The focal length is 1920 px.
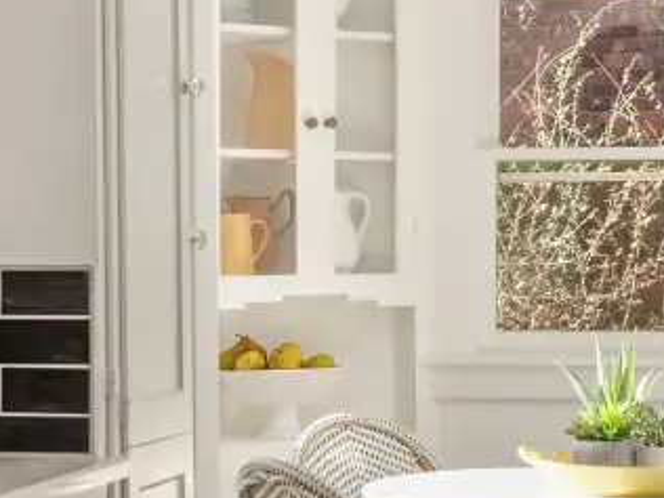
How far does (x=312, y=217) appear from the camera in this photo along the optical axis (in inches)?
194

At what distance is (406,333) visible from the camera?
5.19 metres

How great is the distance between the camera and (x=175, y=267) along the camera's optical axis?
3.41 metres

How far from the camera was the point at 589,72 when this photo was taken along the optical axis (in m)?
5.27

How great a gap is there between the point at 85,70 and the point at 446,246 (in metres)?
2.26

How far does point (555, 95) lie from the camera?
17.3ft

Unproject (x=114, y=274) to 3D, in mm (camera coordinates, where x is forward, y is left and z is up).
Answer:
(3084, 351, -41)

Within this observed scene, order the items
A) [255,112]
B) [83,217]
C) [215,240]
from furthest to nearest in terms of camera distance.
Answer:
[255,112], [215,240], [83,217]

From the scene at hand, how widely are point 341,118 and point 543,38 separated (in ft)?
2.02

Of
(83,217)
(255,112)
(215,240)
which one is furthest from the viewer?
(255,112)

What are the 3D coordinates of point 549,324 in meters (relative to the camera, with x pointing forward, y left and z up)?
(5.24, -0.59, -0.21)

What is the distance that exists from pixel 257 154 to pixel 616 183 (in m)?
1.03

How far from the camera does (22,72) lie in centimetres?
305

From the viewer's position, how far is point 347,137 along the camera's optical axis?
5088mm

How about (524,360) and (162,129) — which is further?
(524,360)

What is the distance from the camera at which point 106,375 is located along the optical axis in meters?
3.07

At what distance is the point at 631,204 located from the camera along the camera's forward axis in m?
5.26

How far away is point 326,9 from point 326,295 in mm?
743

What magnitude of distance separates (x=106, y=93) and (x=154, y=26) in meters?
0.29

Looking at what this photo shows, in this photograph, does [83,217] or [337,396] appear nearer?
[83,217]

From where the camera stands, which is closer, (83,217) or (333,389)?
(83,217)

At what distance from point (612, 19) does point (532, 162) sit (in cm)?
44

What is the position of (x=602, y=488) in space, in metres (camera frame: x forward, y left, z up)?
(3.65, -0.51, -0.45)
